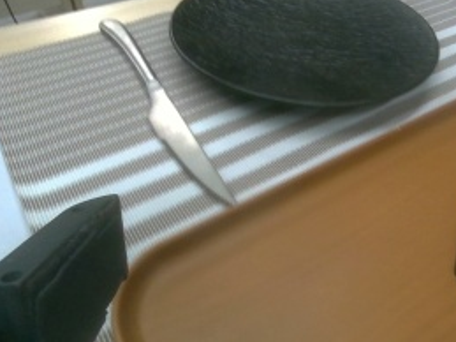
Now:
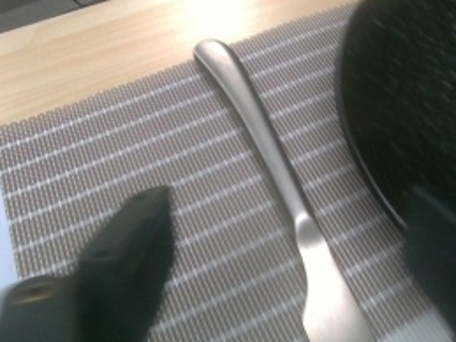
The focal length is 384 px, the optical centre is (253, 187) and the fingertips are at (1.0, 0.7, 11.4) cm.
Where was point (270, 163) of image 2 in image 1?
[137, 65]
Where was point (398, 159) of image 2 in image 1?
[201, 51]
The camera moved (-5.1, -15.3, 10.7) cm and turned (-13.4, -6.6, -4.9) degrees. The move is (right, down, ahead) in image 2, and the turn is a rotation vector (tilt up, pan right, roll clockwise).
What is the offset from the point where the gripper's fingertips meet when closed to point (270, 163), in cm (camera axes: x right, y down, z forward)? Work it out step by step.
Same point in image 1: (137, 65)
Lens distortion: small
Corrected for the turn = (137, 65) rotated by (13.4, 6.6, 4.9) degrees = (189, -48)
Parallax in y = -48 - 163 = -211 px
Pixels from centre = -48 - 187 = -235 px
Depth = (focal length * move down - pixels from centre * move ahead) / parallax = (384 * (-15.3) - (-235) * 10.7) / (-211) = (-5875.2 - (-2514.5)) / (-211) = -3360.7 / (-211) = 15.9 cm
Right of the camera = (x - centre x) * depth / focal length = (270 - 253) * 15.9 / 384 = 0.7 cm
Down from the camera = (y - centre y) * depth / focal length = (163 - 187) * 15.9 / 384 = -1.0 cm
From the fingertips = (right, down, depth) - fingertips = (0.7, -1.0, 15.9) - (1.0, 0.7, 11.4) = (-0.3, -1.7, 4.5) cm
Between the fingers? no
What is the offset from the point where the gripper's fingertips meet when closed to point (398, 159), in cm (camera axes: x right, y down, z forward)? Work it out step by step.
Same point in image 1: (201, 51)
Lens distortion: small
Corrected for the turn = (201, 51) rotated by (13.4, 6.6, 4.9) degrees = (259, -62)
Parallax in y = -62 - 159 = -221 px
Pixels from centre = -62 - 187 = -249 px
Depth = (focal length * move down - pixels from centre * move ahead) / parallax = (384 * (-15.3) - (-249) * 10.7) / (-221) = (-5875.2 - (-2664.3)) / (-221) = -3210.9 / (-221) = 14.5 cm
Right of the camera = (x - centre x) * depth / focal length = (398 - 253) * 14.5 / 384 = 5.5 cm
Down from the camera = (y - centre y) * depth / focal length = (159 - 187) * 14.5 / 384 = -1.1 cm
From the fingertips = (right, down, depth) - fingertips = (5.5, -1.1, 14.5) - (1.0, 0.7, 11.4) = (4.5, -1.8, 3.1) cm
Between the fingers? no
